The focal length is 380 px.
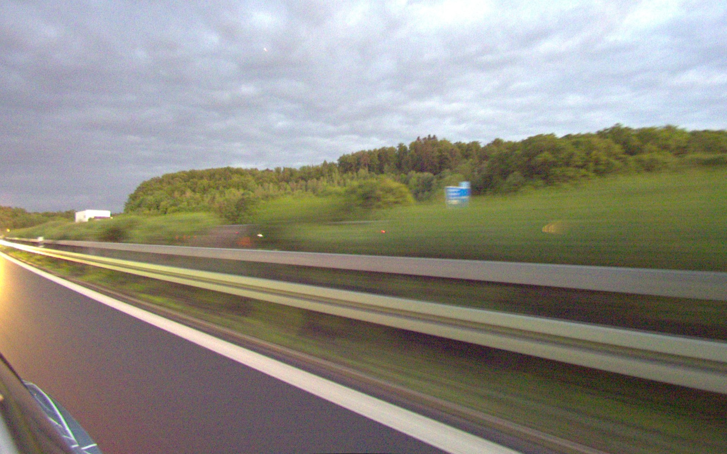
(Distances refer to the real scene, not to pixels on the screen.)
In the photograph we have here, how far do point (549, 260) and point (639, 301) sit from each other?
0.75 metres

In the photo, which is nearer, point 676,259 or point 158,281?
point 676,259

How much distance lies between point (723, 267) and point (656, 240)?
0.46 meters

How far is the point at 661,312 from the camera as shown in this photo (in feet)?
9.77

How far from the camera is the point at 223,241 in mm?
11384

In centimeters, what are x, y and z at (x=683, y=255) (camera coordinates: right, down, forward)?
(234, 21, 272)

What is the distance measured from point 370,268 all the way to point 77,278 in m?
13.3

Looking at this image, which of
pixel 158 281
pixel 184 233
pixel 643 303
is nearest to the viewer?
pixel 643 303

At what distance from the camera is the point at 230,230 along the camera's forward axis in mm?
11263

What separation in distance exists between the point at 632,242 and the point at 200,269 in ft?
28.4

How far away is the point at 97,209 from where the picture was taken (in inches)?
2028

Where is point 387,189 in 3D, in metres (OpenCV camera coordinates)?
(5.82, -7.08, 75.24)

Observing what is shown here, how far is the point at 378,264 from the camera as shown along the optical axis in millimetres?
4390

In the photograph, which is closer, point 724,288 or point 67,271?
point 724,288

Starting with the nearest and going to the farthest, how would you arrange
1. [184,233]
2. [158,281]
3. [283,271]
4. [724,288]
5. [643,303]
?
[724,288] < [643,303] < [283,271] < [158,281] < [184,233]

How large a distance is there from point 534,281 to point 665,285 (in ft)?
2.85

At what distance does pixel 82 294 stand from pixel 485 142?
1000 cm

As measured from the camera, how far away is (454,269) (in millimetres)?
3749

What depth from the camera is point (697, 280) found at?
255cm

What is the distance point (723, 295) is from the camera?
97.7 inches

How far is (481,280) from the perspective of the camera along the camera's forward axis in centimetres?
365

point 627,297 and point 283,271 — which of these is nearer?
point 627,297

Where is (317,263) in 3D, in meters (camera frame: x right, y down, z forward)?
(-0.54, 0.50, 5.11)
